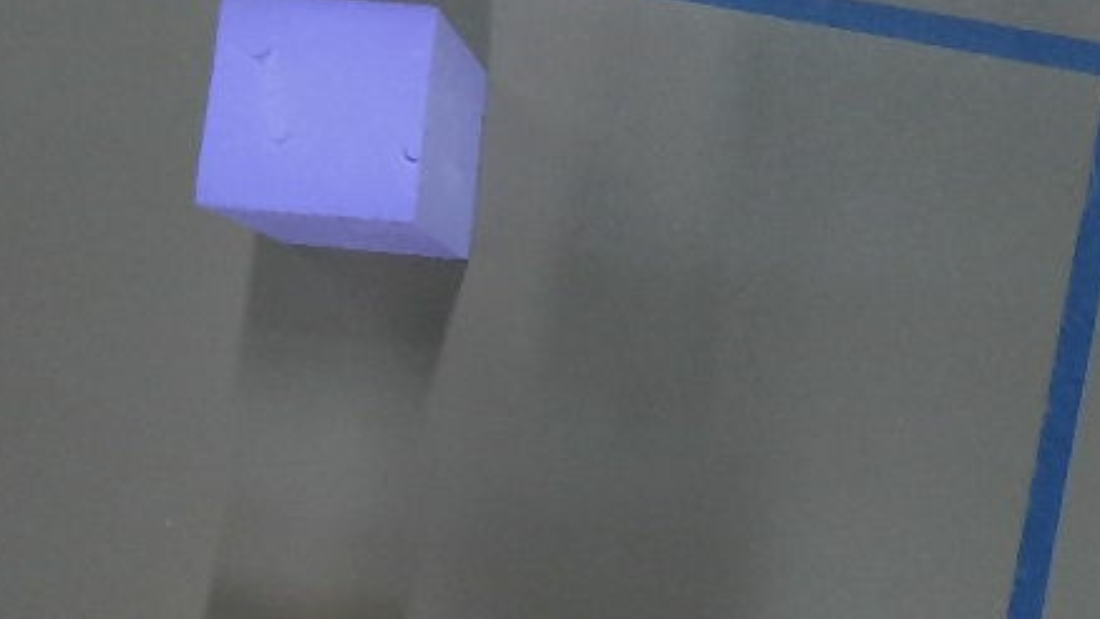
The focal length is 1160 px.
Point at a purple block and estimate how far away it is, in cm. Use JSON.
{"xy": [348, 104], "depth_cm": 31.6}
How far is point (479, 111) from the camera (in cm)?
36.8
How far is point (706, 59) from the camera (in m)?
0.37
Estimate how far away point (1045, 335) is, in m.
0.36
